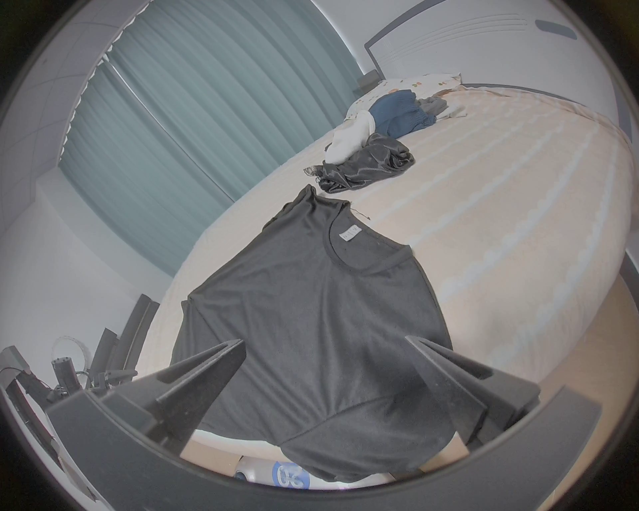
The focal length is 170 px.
Input: camera to the point at (x=188, y=304) distance pls
Output: 48.4 centimeters
Input: How far from the camera would you say the point at (x=298, y=289) is?
Output: 25.4 centimeters
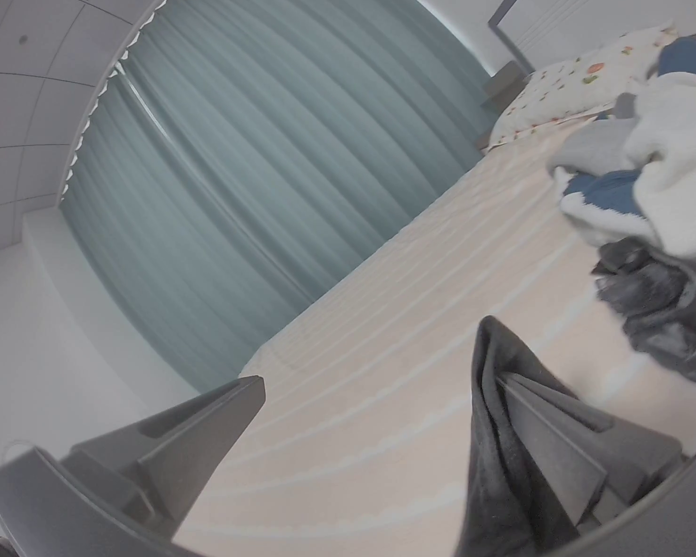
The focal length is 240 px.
Input: camera to the point at (x=255, y=142) distance pls
Output: 124.9 centimeters
Input: How far from the camera would you say the point at (x=384, y=177) is?
Output: 124.9 centimeters
